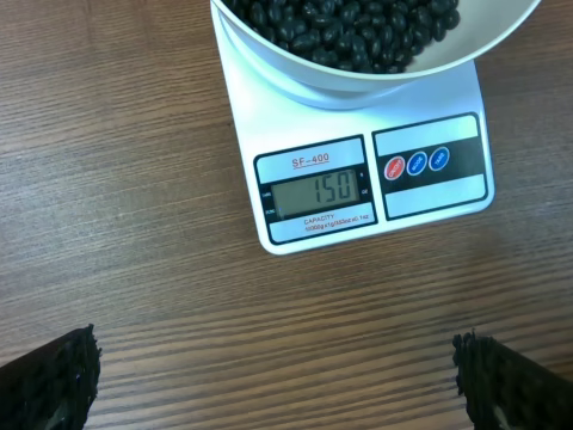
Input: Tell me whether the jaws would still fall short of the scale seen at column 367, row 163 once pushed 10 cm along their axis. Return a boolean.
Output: True
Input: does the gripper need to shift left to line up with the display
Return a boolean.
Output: False
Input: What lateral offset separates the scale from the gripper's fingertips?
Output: Right: 4.9 cm.
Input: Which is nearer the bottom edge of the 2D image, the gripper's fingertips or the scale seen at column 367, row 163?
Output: The gripper's fingertips.
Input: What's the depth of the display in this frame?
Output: About 23.6 cm.
